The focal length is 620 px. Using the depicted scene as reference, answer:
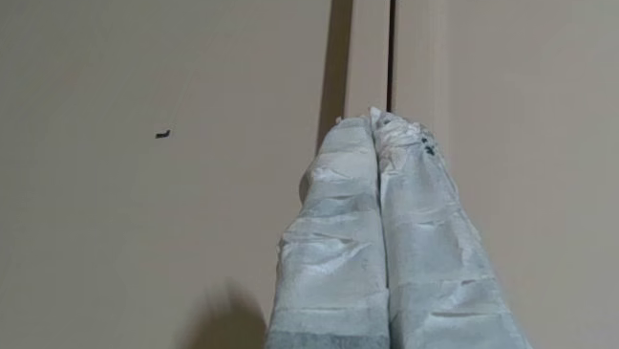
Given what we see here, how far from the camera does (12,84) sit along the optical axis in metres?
0.269

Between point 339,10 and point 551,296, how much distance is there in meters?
0.153

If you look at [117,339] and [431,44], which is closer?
[117,339]

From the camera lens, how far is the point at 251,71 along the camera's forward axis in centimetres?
26.7

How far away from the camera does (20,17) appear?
0.287m

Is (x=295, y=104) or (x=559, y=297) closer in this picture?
(x=559, y=297)

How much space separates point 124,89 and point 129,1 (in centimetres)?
5.0

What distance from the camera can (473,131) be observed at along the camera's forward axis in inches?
9.71

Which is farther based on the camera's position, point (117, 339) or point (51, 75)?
point (51, 75)

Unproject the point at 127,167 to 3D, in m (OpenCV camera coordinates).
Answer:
(-0.073, -0.003, 0.247)

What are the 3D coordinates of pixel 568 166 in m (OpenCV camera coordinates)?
(0.102, -0.003, 0.238)

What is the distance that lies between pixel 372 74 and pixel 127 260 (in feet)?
0.381

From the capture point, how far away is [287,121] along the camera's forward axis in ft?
0.835

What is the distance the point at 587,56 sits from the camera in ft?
0.858

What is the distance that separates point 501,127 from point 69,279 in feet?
0.579

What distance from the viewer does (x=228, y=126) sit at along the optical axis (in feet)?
0.834

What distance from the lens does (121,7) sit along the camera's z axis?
0.287 metres

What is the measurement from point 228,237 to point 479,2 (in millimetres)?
156

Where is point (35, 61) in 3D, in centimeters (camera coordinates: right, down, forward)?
(-12.1, -5.0, 27.4)

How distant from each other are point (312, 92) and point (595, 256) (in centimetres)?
12.8

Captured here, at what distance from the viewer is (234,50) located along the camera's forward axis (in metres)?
0.272
